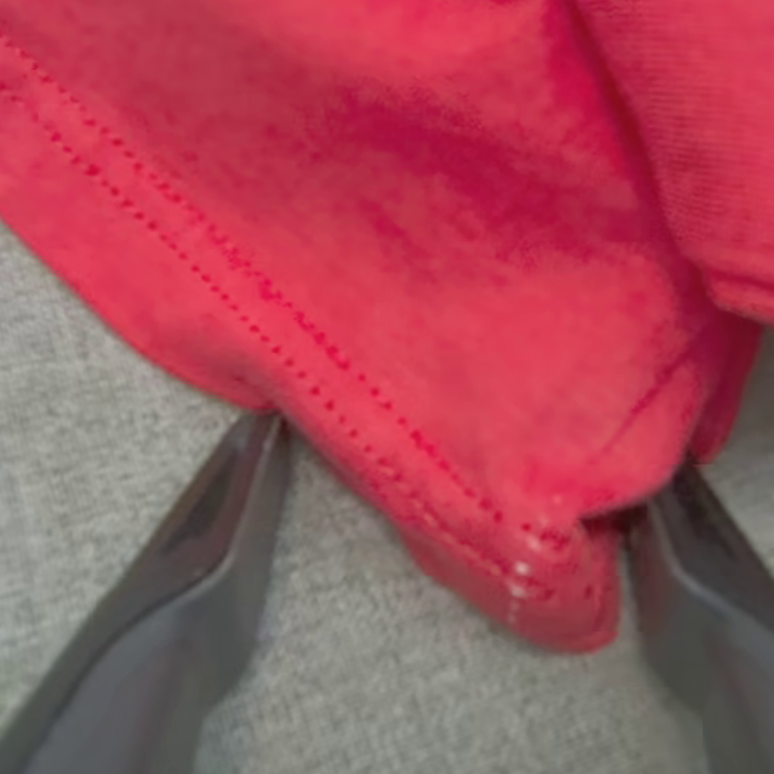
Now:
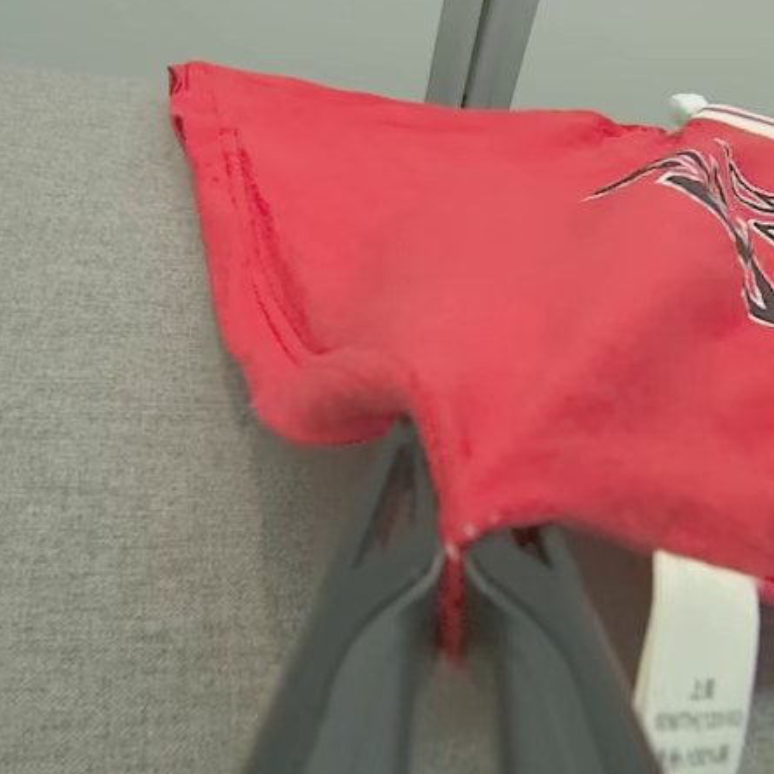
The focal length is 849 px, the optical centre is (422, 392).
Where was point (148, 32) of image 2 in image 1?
out of view
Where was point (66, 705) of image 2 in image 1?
out of view
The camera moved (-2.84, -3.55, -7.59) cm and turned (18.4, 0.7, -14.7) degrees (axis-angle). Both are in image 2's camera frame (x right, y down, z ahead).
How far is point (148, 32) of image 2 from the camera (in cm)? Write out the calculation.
Match in image 1: out of view, so can't triangulate
Depth by eye ≈ 64.1 cm
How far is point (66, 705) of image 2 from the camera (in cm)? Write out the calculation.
Match in image 1: out of view, so can't triangulate
Depth by eye ≈ 15.4 cm
